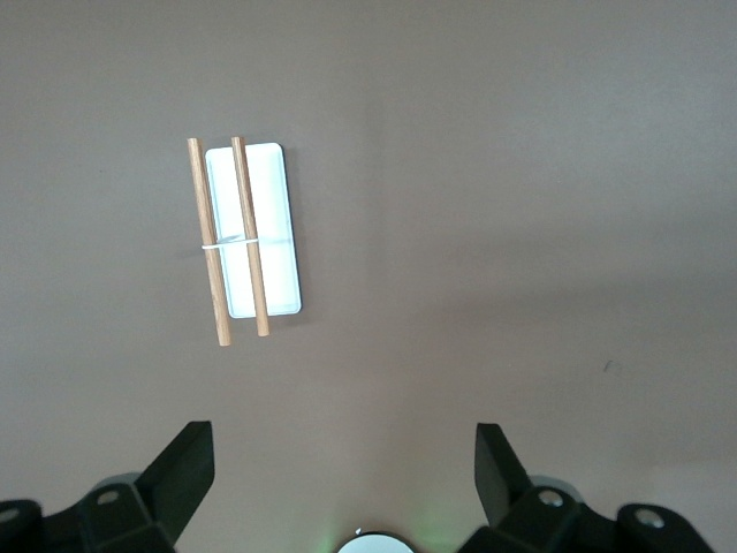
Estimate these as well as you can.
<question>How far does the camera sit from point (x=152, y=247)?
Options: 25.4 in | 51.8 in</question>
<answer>25.4 in</answer>
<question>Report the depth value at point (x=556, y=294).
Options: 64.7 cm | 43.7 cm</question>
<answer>64.7 cm</answer>
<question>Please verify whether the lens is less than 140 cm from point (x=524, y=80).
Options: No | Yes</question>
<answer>Yes</answer>
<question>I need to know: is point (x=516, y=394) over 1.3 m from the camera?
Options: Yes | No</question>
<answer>No</answer>
